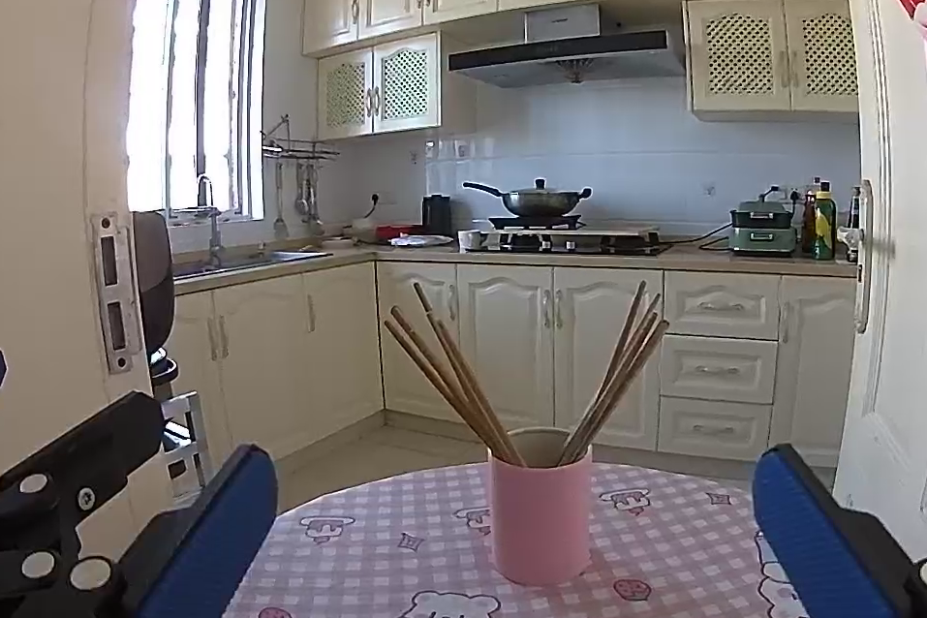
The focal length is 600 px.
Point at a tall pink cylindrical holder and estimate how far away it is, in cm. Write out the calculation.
Pixel: (540, 508)
Edge pixels: (489, 507), (590, 507)
Span in pixels = 590 - 489 = 101 px
Real span: about 7.6 cm
Depth = focal length * real span / span in pixels = 600 * 7.6 / 101 = 45.1 cm
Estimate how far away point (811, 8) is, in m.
1.812
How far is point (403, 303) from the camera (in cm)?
242.5
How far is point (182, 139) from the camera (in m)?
2.221
